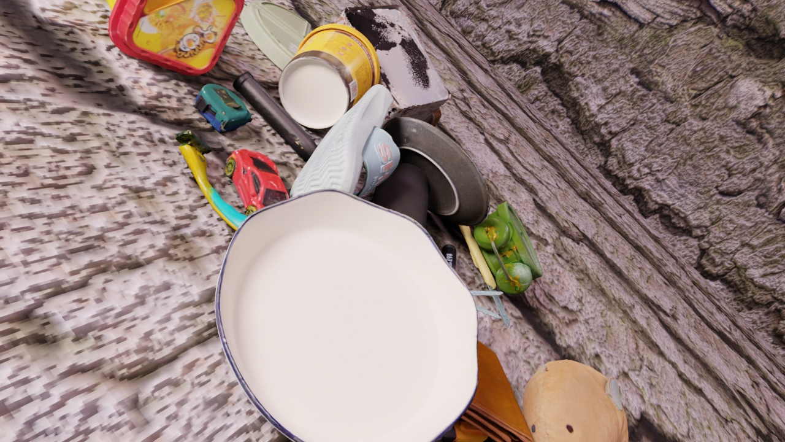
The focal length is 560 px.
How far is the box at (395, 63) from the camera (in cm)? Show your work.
Edge pixels: (366, 6), (428, 122)
Physical span ≈ 21.2 cm
Span in pixels = √((428 − 366)² + (122 − 6)²) = 132 px
Depth = focal length × physical span ÷ span in pixels = 560 × 21.2 ÷ 132 = 89.9 cm
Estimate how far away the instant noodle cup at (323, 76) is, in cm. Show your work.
Edge pixels: (286, 110), (366, 37)
Physical span ≈ 14.3 cm
Span in pixels = √((366 − 286)² + (110 − 37)²) = 108 px
Depth = focal length × physical span ÷ span in pixels = 560 × 14.3 ÷ 108 = 74.1 cm
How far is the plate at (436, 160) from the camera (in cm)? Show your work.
Edge pixels: (408, 117), (472, 225)
Physical span ≈ 16.3 cm
Span in pixels = √((472 − 408)² + (225 − 117)²) = 126 px
Depth = focal length × physical span ÷ span in pixels = 560 × 16.3 ÷ 126 = 72.4 cm
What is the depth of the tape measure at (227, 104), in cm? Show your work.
Edge pixels: (202, 86), (239, 127)
Physical span ≈ 5.7 cm
Span in pixels = √((239 − 202)² + (127 − 86)²) = 55 px
Depth = focal length × physical span ÷ span in pixels = 560 × 5.7 ÷ 55 = 58.0 cm
